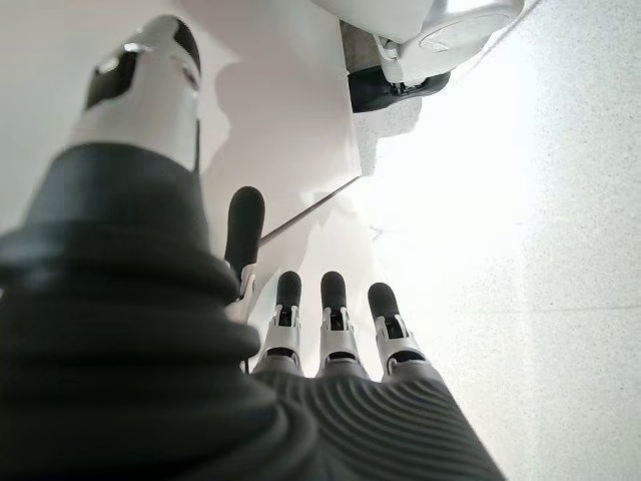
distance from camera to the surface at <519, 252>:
0.53 metres.
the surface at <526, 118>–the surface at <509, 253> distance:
0.23 metres.
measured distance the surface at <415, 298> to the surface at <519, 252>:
0.20 metres.
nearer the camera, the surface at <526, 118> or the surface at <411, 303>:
The surface at <526, 118>.
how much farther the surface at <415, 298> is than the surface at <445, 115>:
0.09 metres.
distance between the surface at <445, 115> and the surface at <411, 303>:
0.37 metres.
